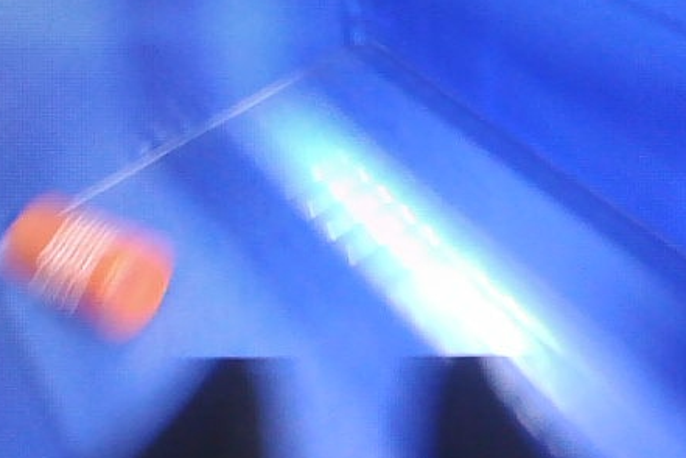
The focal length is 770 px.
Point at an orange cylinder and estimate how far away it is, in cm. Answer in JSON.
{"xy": [92, 265], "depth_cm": 41.0}
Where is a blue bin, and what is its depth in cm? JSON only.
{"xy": [431, 102], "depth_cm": 46.7}
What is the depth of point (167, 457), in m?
0.085
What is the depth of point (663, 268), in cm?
36.7
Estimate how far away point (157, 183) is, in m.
0.455
